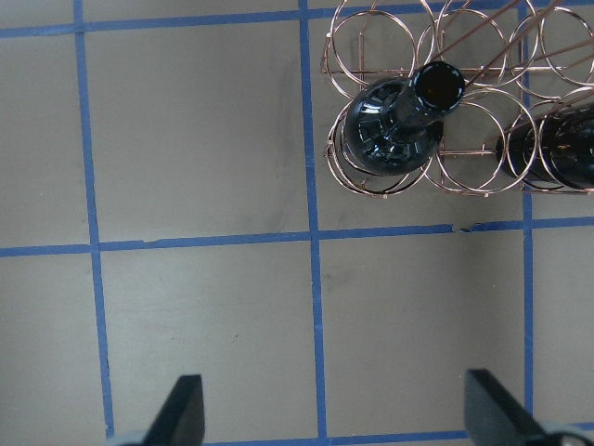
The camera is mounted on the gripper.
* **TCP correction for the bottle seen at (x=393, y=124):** 0.048 meters to the right and 0.111 meters up
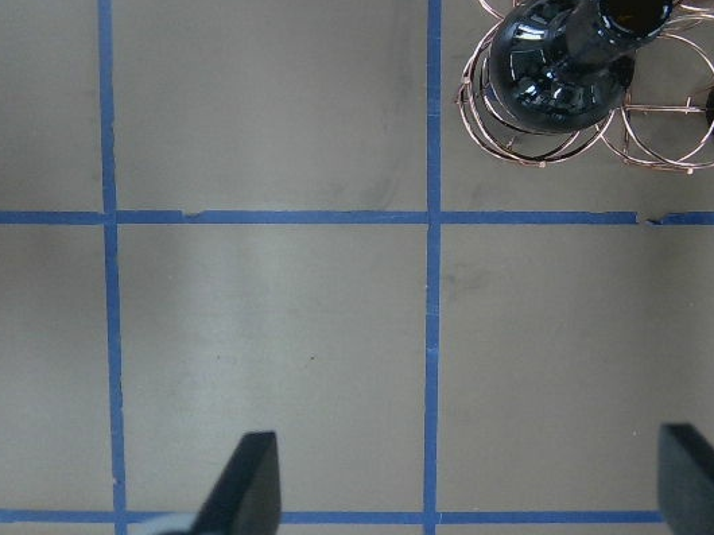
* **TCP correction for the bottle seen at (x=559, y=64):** 0.050 meters to the right and 0.113 meters up
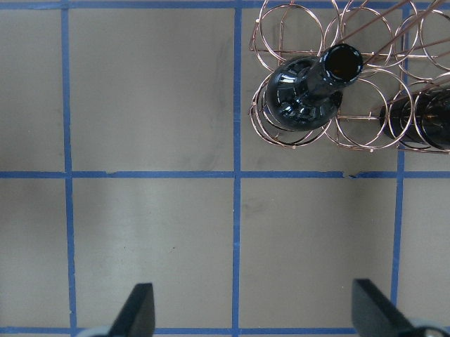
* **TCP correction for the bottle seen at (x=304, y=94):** 0.053 meters to the right and 0.110 meters up
